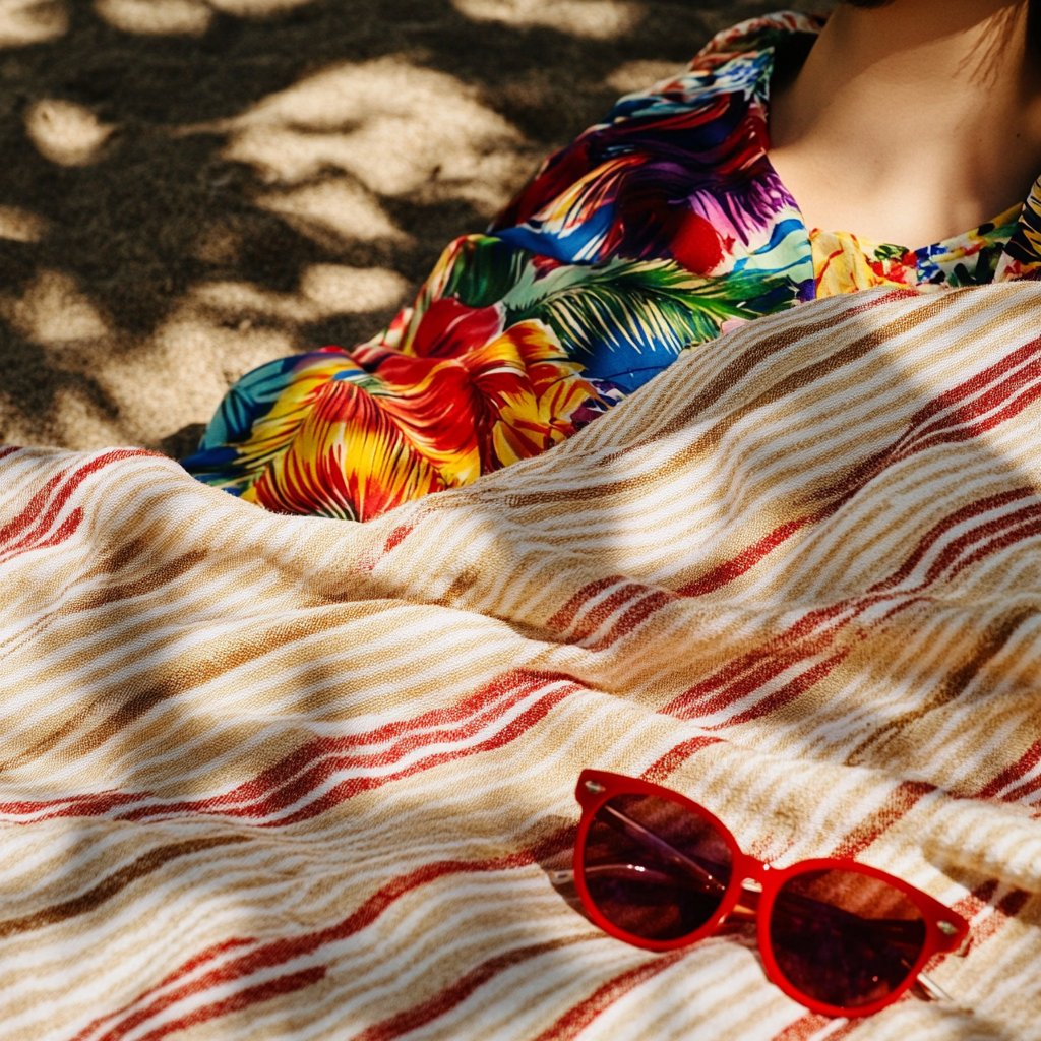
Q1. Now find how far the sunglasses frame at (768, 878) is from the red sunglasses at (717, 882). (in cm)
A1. 1.8 cm

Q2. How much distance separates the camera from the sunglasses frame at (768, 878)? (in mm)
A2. 573 mm

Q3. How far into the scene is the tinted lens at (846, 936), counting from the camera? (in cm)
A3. 56.5 cm

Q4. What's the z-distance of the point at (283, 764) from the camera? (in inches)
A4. 25.4 in

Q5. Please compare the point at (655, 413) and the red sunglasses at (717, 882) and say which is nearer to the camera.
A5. The red sunglasses at (717, 882)

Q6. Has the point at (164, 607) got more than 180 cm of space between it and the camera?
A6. No

